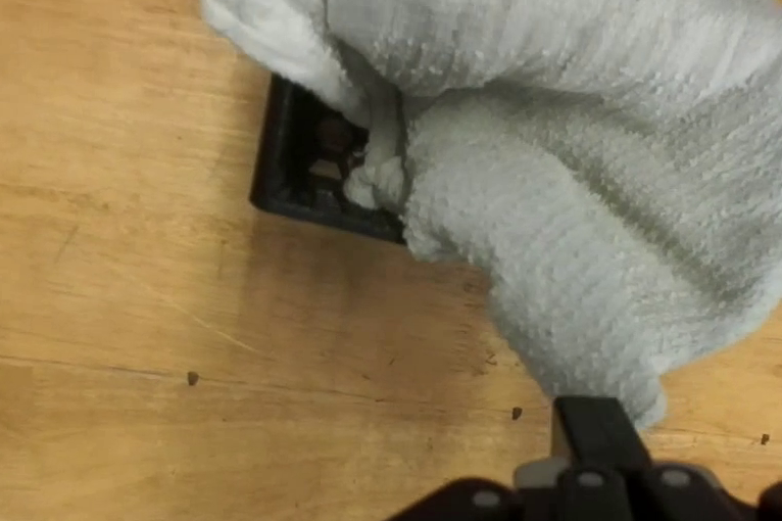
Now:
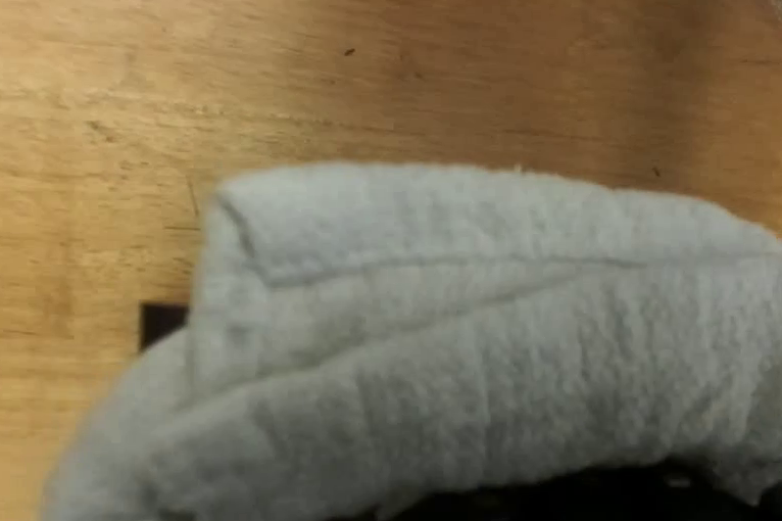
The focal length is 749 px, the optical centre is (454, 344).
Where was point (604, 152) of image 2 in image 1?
out of view
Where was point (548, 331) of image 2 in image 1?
out of view
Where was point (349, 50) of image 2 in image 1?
out of view
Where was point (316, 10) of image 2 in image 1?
out of view
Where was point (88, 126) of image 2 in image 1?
out of view
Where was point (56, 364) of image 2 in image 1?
[189, 39]
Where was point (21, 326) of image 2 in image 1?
[165, 5]
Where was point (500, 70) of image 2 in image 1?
out of view
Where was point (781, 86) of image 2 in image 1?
out of view
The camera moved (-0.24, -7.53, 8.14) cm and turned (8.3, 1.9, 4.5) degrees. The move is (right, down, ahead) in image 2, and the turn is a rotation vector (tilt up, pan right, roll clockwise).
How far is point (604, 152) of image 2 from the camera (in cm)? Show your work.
Match in image 1: out of view, so can't triangulate
Depth ≈ 26.3 cm
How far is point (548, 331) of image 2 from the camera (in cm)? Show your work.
Match in image 1: out of view, so can't triangulate
Depth ≈ 11.6 cm
